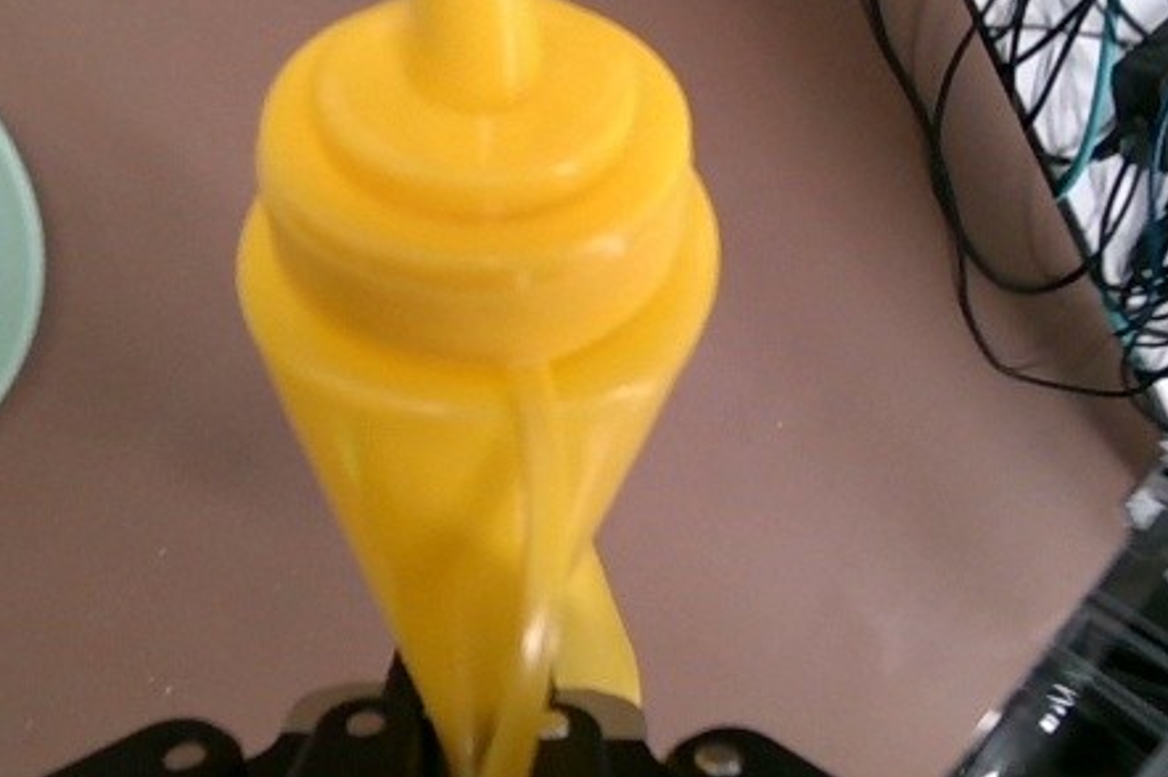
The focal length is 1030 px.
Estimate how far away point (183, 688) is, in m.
0.460
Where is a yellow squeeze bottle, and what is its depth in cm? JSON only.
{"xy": [482, 247], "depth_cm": 8.9}
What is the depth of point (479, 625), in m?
0.111
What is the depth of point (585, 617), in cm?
14.9
